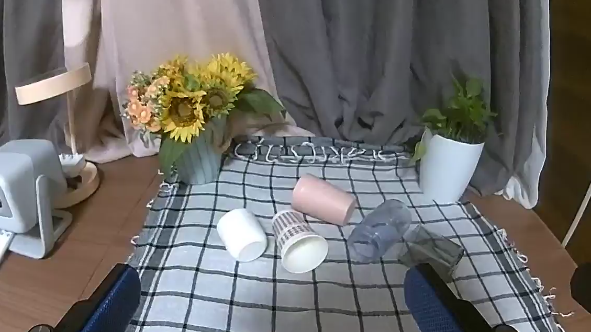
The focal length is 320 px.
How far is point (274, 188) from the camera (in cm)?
70.3
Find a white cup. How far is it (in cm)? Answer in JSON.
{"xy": [239, 229], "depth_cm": 48.7}
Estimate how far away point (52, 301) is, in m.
0.399
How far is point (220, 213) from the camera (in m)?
0.618
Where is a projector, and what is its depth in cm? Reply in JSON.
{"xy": [12, 186], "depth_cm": 39.2}
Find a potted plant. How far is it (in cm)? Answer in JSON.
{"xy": [448, 151], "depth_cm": 58.3}
